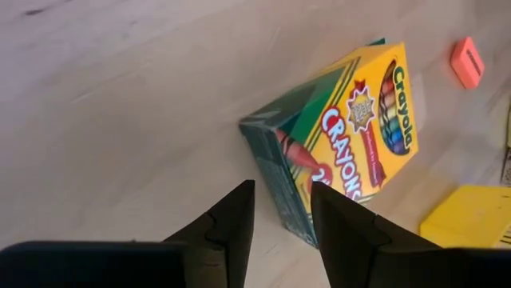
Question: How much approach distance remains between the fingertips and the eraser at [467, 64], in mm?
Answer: About 144 mm.

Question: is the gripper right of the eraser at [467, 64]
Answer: no

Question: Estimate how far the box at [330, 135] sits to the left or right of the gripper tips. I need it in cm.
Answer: Something like 2.4 cm to the right.

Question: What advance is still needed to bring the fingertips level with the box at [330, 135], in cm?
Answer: 1.9 cm in the pointing direction.

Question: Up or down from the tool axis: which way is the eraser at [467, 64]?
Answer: Move the gripper up.

